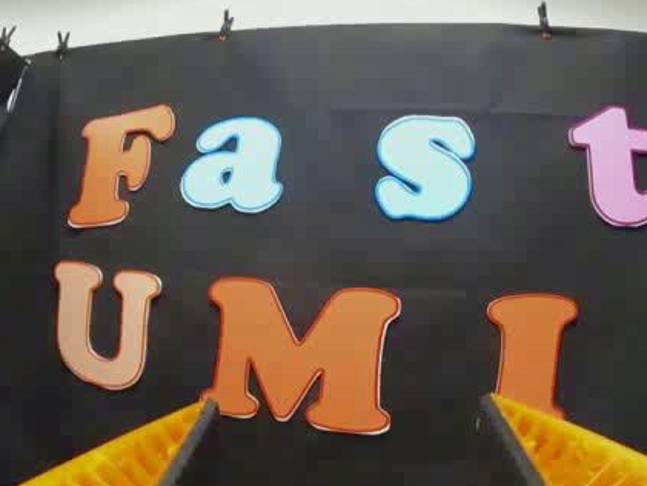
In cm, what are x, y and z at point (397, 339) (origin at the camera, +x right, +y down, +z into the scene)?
(12.0, 18.4, 81.5)

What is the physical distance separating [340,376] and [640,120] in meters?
0.801

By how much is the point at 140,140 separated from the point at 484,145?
0.713 m

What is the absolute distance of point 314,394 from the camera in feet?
2.667

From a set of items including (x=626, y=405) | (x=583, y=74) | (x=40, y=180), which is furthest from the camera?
(x=40, y=180)

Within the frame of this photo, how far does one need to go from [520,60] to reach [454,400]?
76.5 centimetres

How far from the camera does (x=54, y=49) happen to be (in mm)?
1163

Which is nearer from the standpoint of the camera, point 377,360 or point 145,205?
point 377,360

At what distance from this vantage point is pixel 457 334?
2.623ft

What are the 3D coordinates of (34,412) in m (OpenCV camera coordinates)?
(-0.614, 0.429, 0.890)

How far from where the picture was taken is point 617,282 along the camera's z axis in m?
0.770

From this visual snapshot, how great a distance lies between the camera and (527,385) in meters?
0.756

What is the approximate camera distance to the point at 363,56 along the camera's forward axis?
0.983 metres

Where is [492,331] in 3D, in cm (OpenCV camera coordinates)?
(27.6, 17.2, 79.0)

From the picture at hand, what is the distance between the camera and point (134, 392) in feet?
2.851

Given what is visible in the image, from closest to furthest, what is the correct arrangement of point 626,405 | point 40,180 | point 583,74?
point 626,405
point 583,74
point 40,180

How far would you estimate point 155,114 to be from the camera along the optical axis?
1033 mm

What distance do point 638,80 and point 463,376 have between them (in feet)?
2.539

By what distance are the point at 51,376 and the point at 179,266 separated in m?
0.401

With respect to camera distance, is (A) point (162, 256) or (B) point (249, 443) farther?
(A) point (162, 256)

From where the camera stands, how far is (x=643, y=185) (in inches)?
31.59

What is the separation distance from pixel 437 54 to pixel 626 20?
4.175ft
